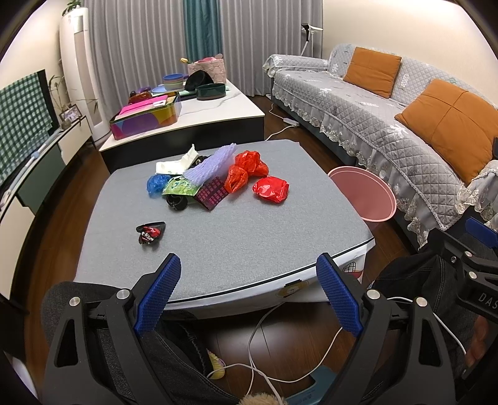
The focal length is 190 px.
Input: Estimate the offset from the camera to the red wrapper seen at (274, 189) in inches, expressed along x right, y down, z forward.
Output: [2.2, -1.3, 17.1]
